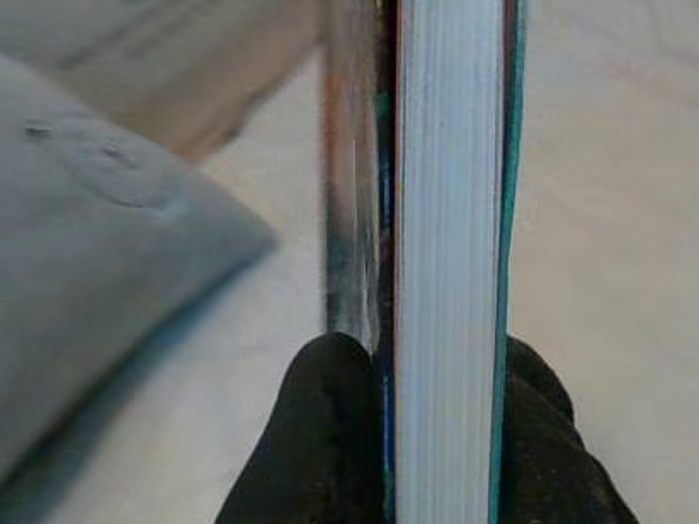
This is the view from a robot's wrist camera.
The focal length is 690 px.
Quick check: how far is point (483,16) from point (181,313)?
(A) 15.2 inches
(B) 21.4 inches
(A) 15.2 inches
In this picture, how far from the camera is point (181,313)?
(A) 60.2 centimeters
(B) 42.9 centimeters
(B) 42.9 centimeters
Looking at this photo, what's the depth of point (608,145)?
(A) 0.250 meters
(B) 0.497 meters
(B) 0.497 meters
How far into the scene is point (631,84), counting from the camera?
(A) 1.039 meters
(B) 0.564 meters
(B) 0.564 meters
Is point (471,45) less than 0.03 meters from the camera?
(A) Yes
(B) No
(B) No
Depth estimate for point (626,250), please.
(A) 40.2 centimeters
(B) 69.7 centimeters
(A) 40.2 centimeters
